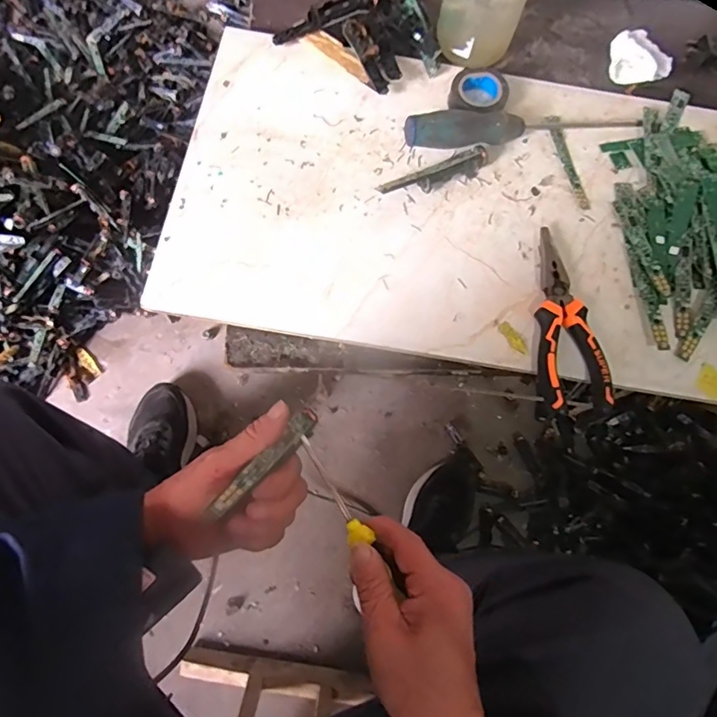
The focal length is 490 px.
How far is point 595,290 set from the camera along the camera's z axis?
413mm

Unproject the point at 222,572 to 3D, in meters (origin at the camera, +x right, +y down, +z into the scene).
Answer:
(-0.202, 0.316, 0.725)

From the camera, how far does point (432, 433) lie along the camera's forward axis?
2.637 feet

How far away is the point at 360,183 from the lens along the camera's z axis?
1.367 feet

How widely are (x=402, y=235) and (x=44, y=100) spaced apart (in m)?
0.82

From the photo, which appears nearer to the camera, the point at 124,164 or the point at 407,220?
the point at 407,220

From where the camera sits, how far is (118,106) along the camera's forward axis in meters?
0.84

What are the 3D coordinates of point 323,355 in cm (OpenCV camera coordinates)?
(-2.8, -0.2, 38.9)

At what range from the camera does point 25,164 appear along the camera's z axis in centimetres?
73.8

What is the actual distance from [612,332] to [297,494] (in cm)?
28.4

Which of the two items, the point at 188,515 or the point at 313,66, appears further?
the point at 313,66

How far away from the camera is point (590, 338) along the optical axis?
38.3 centimetres

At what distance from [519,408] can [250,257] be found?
0.58 meters

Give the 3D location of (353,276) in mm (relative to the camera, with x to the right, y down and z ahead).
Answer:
(-4, -67, 396)

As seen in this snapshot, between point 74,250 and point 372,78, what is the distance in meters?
0.58

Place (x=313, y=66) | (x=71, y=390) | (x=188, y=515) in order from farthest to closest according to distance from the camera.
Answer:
(x=71, y=390) → (x=313, y=66) → (x=188, y=515)

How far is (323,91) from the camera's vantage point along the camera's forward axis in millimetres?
438

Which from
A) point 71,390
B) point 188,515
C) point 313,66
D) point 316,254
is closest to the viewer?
point 188,515

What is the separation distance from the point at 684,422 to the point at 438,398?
39.1cm

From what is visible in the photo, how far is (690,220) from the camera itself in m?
0.42

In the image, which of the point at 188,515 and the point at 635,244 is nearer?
the point at 188,515

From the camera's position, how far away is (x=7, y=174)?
2.319 ft

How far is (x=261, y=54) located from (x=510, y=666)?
1.739 ft
